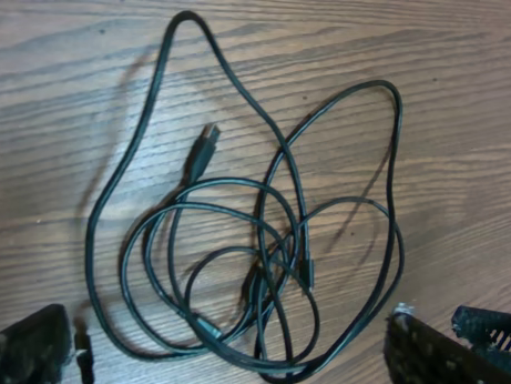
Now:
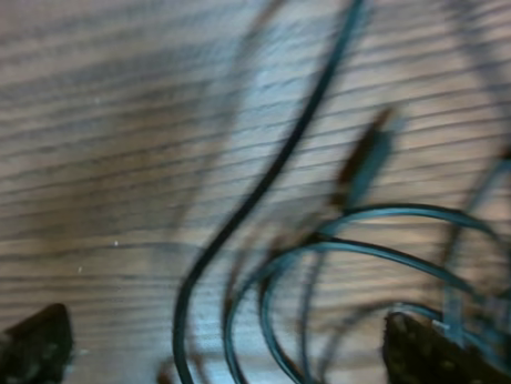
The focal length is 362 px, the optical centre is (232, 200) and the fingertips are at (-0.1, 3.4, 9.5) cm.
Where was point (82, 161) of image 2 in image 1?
[11, 165]
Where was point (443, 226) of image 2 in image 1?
[254, 195]
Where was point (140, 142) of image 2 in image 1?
[53, 151]
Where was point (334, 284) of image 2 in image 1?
[190, 238]
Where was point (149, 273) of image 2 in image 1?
[64, 240]
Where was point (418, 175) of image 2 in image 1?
[233, 164]
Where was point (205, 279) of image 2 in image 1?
[103, 242]
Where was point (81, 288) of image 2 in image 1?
[12, 256]
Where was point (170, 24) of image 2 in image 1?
[68, 80]
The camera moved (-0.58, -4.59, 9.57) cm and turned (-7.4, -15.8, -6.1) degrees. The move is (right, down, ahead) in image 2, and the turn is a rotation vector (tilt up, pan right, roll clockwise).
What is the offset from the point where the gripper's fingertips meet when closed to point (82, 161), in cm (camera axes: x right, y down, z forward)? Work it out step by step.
Match in image 1: (11, 165)
Lens distortion: small
With the camera's turn undone = (11, 165) rotated by (7.4, 15.8, 6.1) degrees = (134, 107)
Disparity in y = 107 − 161 = -54 px
Pixels from centre = 107 − 200 = -93 px
Depth = (focal length × move down − pixels from centre × move ahead) / disparity = (362 × (-4.59) − (-93) × 9.57) / (-54) = (-1661.58 − (-890.01)) / (-54) = -771.57 / (-54) = 14.3 cm
Right of the camera = (x − centre x) × depth / focal length = (82 − 232) × 14.3 / 362 = -5.9 cm
Down from the camera = (y − centre y) × depth / focal length = (161 − 200) × 14.3 / 362 = -1.5 cm
From the fingertips = (right, down, depth) − fingertips = (-5.9, -1.5, 14.3) − (-0.1, 3.4, 9.5) = (-5.8, -4.9, 4.8) cm
Between the fingers? no
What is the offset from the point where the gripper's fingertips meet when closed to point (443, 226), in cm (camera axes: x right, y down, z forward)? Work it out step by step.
Match in image 1: (254, 195)
Lens distortion: small
With the camera's turn undone = (254, 195) rotated by (7.4, 15.8, 6.1) degrees = (362, 154)
Disparity in x = 362 − 443 = -81 px
Pixels from centre = 362 − 232 = 130 px
Depth = (focal length × move right − pixels from centre × move ahead) / disparity = (362 × (-0.58) − 130 × 9.57) / (-81) = (-209.96 − 1244.1) / (-81) = -1454.06 / (-81) = 18.0 cm
Right of the camera ≈ 10.7 cm
Down from the camera ≈ 1.3 cm
From the fingertips = (right, down, depth) − fingertips = (10.7, 1.3, 18.0) − (-0.1, 3.4, 9.5) = (10.8, -2.1, 8.5) cm
Between the fingers? no
